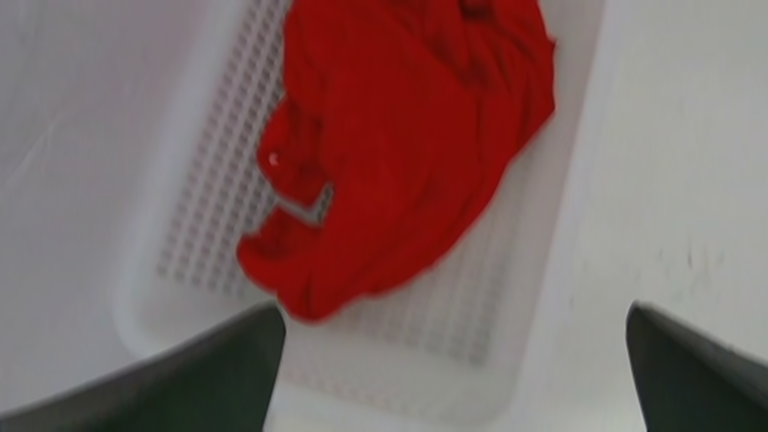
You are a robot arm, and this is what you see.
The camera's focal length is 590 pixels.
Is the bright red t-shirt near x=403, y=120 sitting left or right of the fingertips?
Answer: With respect to the fingers, the bright red t-shirt near x=403, y=120 is located on the left.
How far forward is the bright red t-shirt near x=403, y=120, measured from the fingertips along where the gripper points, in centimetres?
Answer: Moving straight along its axis, the tool tip reaches the level of the bright red t-shirt near x=403, y=120 after 23.3cm.
